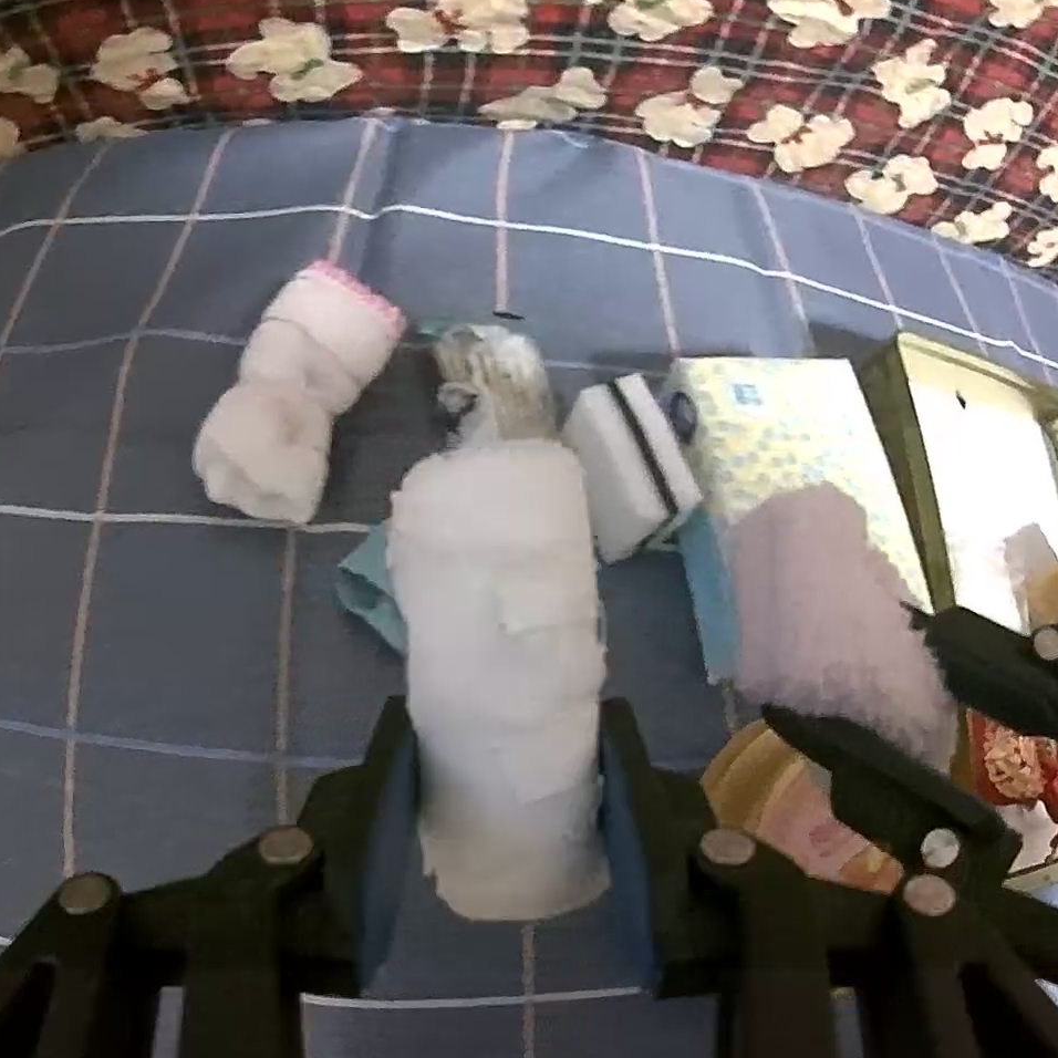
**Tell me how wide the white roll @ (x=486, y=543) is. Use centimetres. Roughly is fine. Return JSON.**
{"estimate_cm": 3}

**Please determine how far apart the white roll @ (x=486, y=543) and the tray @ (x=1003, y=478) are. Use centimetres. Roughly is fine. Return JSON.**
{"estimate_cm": 39}

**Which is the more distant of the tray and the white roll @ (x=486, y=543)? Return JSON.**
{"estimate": "tray"}

